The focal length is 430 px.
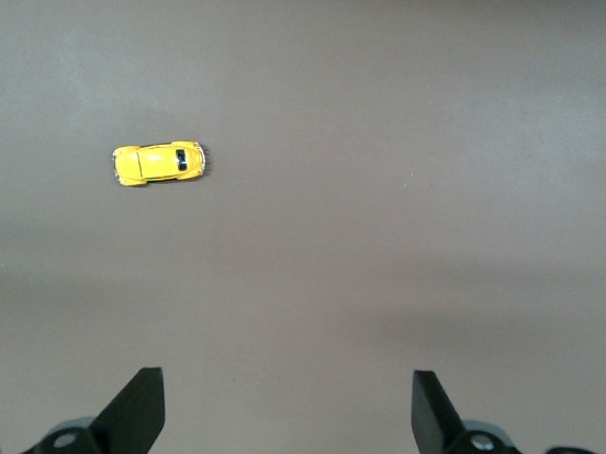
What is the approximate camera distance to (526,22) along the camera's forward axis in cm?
51.1

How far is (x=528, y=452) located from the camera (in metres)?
0.583

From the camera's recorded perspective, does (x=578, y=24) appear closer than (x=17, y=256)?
Yes

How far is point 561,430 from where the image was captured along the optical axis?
580mm

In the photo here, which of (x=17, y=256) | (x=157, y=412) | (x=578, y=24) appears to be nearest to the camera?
(x=157, y=412)

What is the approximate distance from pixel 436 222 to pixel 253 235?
0.780 ft

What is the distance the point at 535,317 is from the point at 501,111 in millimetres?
279

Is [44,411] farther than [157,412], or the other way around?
[44,411]

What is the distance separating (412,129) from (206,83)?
10.28 inches

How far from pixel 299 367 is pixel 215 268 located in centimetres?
17.5

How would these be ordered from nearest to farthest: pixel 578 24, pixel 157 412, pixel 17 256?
1. pixel 157 412
2. pixel 578 24
3. pixel 17 256

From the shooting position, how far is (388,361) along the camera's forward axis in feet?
1.869

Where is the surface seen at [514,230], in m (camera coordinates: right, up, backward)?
(0.278, -0.005, -0.546)

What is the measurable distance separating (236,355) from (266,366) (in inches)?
1.67

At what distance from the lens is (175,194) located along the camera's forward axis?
545 millimetres

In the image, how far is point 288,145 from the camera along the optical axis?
53.4cm

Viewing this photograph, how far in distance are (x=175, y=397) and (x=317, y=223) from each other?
12.09 inches

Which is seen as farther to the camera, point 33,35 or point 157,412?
point 33,35

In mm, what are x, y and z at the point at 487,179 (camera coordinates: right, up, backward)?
(239, 62, -537)

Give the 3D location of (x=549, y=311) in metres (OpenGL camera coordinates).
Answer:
(0.334, -0.115, -0.559)

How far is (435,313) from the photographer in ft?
1.838

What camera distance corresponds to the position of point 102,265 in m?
0.558

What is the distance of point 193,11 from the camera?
512 mm
